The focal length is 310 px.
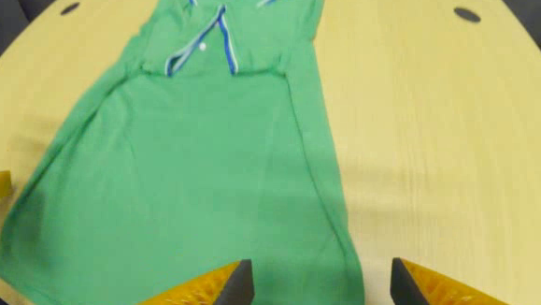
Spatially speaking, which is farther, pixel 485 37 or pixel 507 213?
pixel 485 37

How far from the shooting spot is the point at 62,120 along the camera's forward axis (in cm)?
31.0

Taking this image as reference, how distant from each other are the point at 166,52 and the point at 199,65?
5.6cm

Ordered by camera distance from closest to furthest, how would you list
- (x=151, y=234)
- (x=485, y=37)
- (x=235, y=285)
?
(x=235, y=285) → (x=151, y=234) → (x=485, y=37)

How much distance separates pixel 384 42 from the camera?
0.352 meters

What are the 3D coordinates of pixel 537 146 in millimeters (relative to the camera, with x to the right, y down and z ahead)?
(305, -3, 246)

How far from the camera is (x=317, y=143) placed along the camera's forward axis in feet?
0.881

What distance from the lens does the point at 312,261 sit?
0.701 ft

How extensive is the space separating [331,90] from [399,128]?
8.6 centimetres

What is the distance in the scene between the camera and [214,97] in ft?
1.010

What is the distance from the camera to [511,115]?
0.273 meters

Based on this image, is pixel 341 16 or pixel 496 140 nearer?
pixel 496 140

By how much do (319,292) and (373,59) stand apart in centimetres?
29.4

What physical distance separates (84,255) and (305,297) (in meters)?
0.197

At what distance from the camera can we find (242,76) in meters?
0.324

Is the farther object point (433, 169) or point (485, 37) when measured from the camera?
point (485, 37)

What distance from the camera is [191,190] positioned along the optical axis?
25.3 cm

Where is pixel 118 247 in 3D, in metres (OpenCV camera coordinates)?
(-0.135, 0.093, 0.227)

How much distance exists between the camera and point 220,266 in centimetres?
21.6

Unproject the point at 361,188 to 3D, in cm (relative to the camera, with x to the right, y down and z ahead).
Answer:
(7.6, 3.5, 24.4)

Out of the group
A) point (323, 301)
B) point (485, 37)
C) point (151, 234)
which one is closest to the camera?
point (323, 301)

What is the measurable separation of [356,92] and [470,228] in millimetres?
194

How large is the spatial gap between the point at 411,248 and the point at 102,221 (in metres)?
0.269
